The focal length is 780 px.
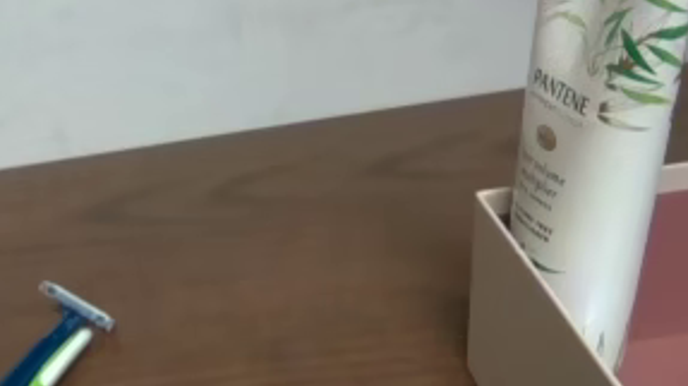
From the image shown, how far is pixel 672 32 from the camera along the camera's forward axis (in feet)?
0.788

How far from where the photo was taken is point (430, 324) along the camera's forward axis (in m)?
0.399

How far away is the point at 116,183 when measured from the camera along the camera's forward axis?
557 mm

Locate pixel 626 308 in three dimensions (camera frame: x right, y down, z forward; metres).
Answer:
(0.104, 0.044, 0.303)

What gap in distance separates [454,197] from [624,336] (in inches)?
8.49

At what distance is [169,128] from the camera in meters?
0.608

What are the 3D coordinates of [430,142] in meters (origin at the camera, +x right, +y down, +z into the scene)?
(0.061, -0.036, 0.593)

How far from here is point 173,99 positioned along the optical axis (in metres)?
0.599

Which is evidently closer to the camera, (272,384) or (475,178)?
(272,384)

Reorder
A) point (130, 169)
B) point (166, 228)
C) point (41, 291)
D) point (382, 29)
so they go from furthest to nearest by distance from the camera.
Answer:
point (382, 29)
point (130, 169)
point (166, 228)
point (41, 291)

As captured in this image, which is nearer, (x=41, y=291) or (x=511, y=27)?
(x=41, y=291)

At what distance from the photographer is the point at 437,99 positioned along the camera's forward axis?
65.9cm

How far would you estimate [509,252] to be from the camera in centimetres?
29.5

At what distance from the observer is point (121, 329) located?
0.401 m

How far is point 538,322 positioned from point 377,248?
0.641 ft

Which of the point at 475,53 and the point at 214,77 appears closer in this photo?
the point at 214,77

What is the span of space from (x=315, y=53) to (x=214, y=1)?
88 millimetres

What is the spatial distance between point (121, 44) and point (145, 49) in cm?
1.8

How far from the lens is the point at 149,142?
609 millimetres

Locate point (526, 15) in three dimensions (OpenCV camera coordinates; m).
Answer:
(0.139, -0.138, 0.644)

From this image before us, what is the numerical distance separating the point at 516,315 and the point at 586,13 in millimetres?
109

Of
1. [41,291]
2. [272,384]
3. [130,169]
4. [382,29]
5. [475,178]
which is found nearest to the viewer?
[272,384]

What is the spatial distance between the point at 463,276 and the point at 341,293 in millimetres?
68
